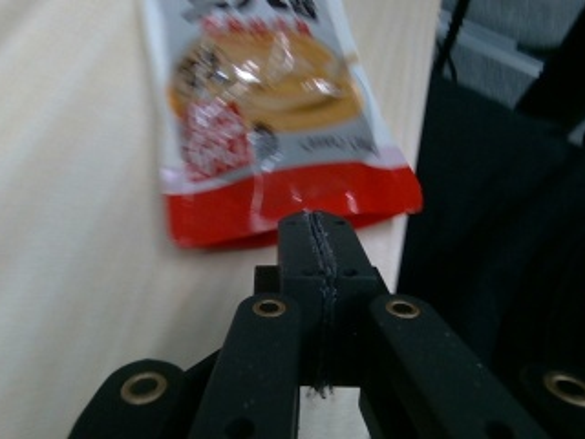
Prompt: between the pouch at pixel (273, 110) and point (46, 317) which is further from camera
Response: The pouch at pixel (273, 110) is the farther one.

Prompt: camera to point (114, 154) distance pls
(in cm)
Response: I'd estimate 14.1 cm.

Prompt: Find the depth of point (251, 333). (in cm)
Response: 6.2 cm from the camera.

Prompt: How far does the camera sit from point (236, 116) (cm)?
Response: The camera is 14.0 cm from point (236, 116).

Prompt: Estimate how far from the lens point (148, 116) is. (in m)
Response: Roughly 0.150 m.

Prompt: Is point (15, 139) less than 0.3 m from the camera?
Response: yep

